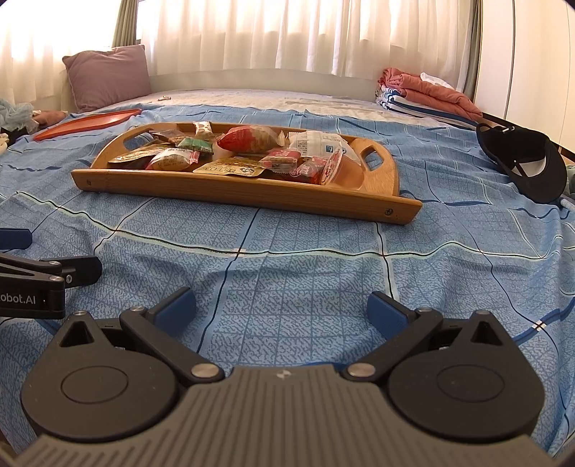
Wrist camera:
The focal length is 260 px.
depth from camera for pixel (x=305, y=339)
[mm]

127 millimeters

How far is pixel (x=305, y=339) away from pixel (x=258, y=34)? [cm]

176 centimeters

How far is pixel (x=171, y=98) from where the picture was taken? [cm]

109 centimeters

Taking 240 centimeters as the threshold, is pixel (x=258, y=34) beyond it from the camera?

no

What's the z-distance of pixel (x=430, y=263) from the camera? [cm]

18 centimeters

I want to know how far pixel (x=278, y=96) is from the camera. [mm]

1245 millimeters

